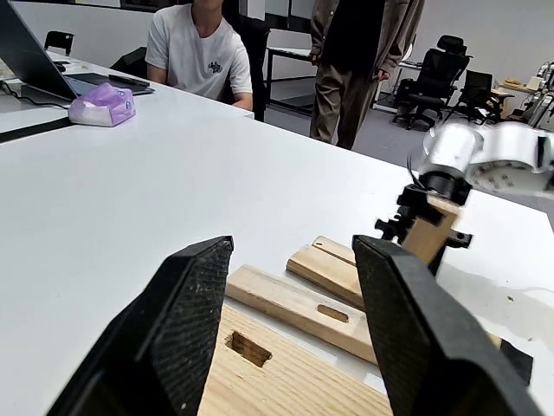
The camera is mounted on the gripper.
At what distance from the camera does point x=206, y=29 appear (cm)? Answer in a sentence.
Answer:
Point x=206, y=29 lies at roughly 100 centimetres from the camera.
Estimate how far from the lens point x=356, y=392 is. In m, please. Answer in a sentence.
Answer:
In this image, the depth of point x=356, y=392 is roughly 0.18 metres.
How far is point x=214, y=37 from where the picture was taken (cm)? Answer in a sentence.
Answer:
The estimated depth of point x=214, y=37 from the camera is 101 centimetres.
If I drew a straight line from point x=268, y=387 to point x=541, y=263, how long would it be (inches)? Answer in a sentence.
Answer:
The Euclidean distance from point x=268, y=387 to point x=541, y=263 measures 17 inches.
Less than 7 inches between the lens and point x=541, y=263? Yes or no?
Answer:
No.
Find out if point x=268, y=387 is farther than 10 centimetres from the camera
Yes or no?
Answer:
Yes.
